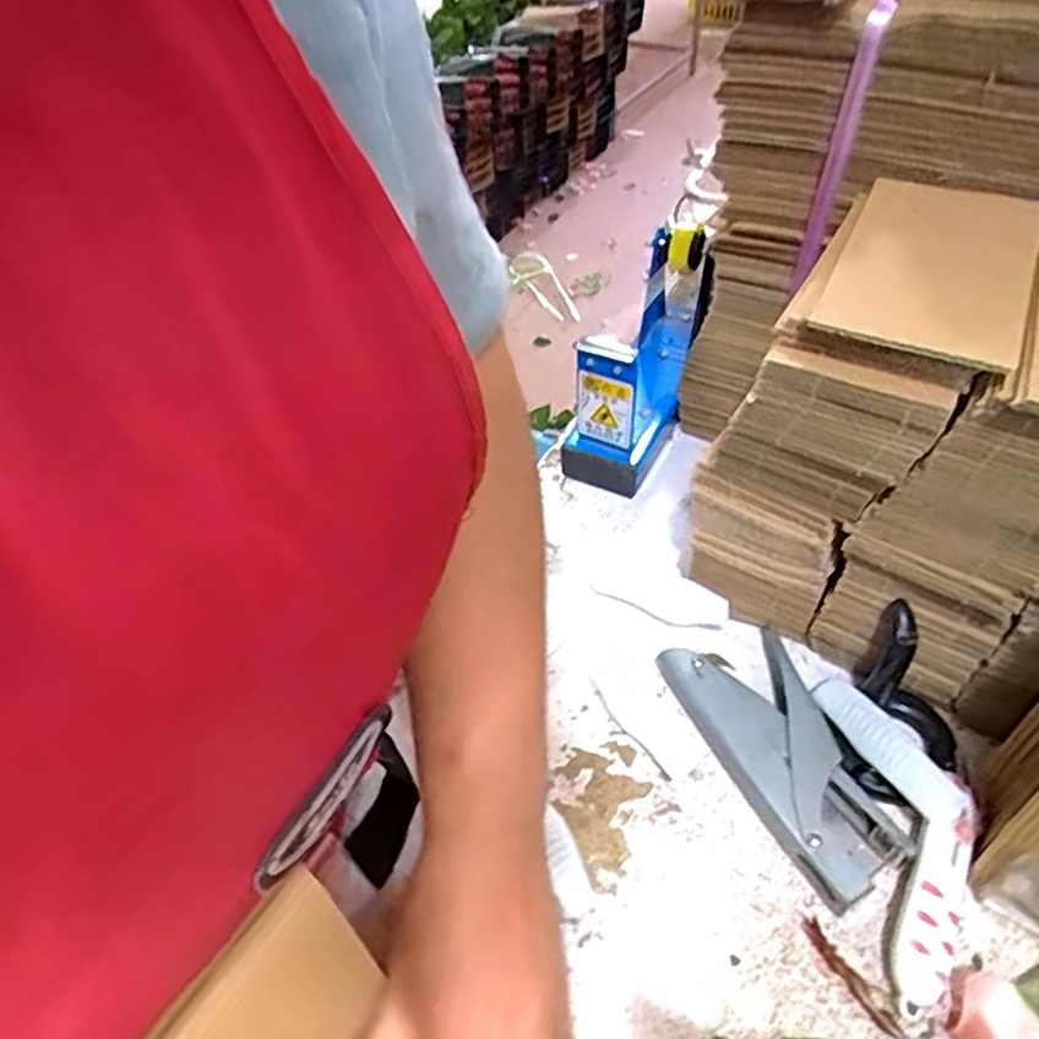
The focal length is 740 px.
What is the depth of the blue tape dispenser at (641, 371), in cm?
57.0
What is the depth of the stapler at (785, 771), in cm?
40.8
